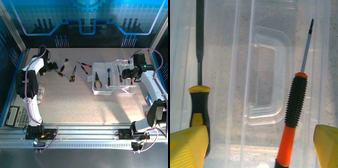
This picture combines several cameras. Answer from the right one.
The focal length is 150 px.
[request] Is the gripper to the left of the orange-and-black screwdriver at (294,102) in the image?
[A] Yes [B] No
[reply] A
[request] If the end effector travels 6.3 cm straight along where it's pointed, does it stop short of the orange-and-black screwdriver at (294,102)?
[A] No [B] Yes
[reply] A
